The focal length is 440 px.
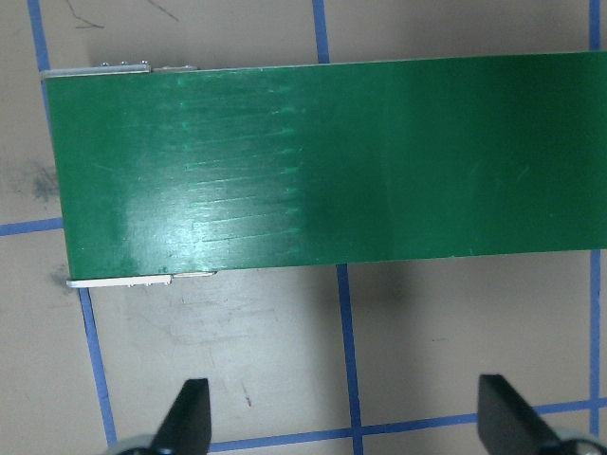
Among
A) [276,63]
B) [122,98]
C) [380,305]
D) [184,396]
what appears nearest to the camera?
[184,396]

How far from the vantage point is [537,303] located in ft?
1.390

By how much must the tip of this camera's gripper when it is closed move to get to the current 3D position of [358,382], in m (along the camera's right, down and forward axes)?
(0.038, 0.094, 0.270)

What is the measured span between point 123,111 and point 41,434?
1.094ft

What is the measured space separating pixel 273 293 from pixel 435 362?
17.3 cm

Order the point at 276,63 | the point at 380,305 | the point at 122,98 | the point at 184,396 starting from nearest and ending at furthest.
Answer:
the point at 184,396 < the point at 122,98 < the point at 276,63 < the point at 380,305

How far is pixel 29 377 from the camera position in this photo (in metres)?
0.421

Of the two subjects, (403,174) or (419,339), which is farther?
(419,339)

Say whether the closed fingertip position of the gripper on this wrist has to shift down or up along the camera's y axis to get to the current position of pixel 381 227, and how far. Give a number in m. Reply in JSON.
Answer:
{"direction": "up", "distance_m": 0.058}

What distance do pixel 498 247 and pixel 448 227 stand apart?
0.145ft

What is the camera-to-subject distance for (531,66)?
331mm

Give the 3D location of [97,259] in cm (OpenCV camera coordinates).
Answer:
(-16.2, 2.5, 33.8)

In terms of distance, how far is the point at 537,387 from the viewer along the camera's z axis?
436 millimetres

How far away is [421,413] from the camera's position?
0.437 meters

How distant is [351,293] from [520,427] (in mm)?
302

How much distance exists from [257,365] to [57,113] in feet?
0.909

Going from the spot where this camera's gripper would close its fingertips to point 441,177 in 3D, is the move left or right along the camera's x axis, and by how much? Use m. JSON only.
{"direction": "right", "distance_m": 0.092}

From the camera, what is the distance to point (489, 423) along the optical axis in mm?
136

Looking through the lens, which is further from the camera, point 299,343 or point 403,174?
point 299,343

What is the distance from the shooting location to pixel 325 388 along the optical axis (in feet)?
1.413

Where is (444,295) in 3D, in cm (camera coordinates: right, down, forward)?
(13.1, 6.6, 42.0)

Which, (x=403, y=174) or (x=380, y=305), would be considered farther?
(x=380, y=305)

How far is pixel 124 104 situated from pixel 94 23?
0.114 meters

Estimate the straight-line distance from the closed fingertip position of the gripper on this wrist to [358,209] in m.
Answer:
0.196

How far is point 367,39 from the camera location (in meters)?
0.386

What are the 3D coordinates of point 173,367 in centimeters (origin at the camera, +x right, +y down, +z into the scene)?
(-13.0, 13.6, 42.3)

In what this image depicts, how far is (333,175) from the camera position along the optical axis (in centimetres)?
33.8
